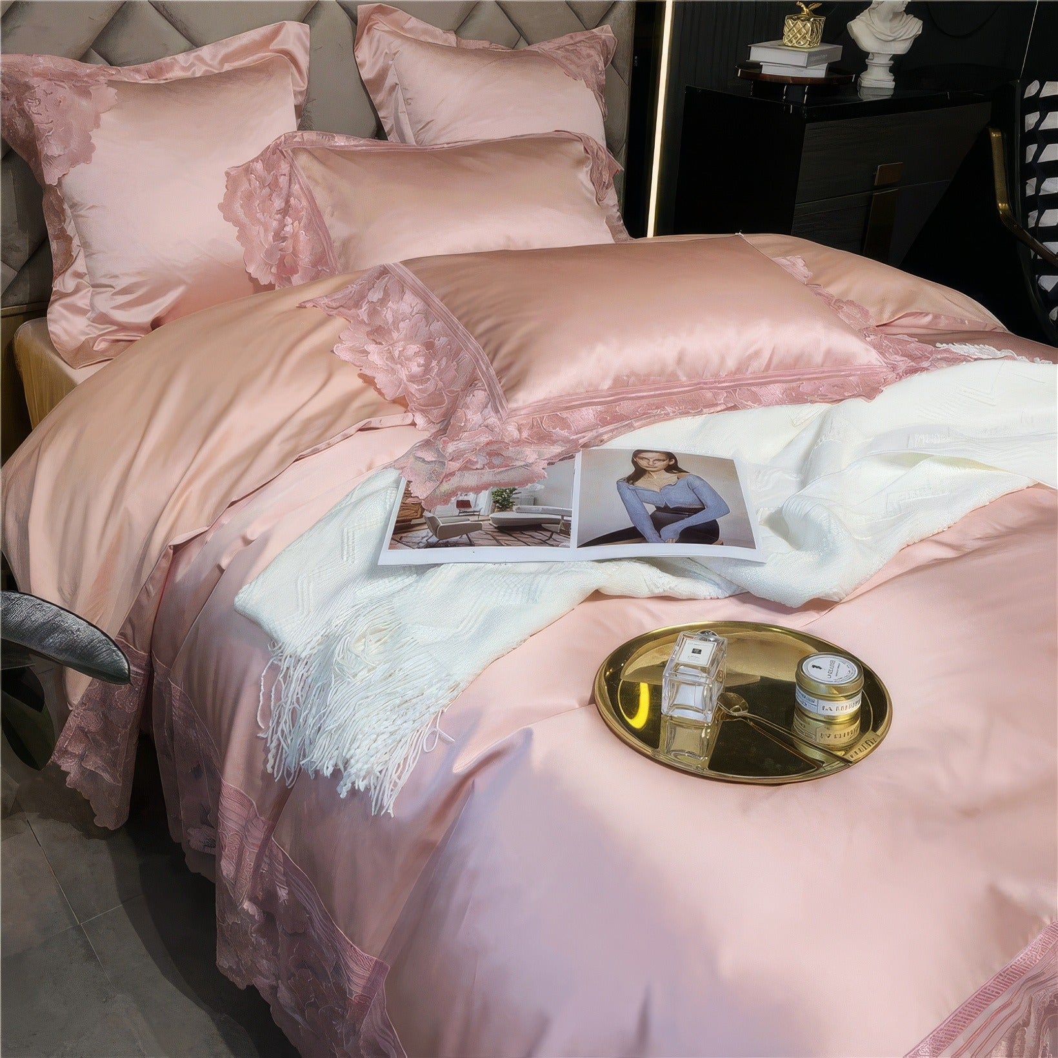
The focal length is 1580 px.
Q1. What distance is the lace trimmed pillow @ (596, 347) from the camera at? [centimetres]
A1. roughly 198.6 centimetres

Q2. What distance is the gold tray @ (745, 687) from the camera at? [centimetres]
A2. roughly 151.6 centimetres

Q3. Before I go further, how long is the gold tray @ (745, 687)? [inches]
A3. roughly 10.9 inches

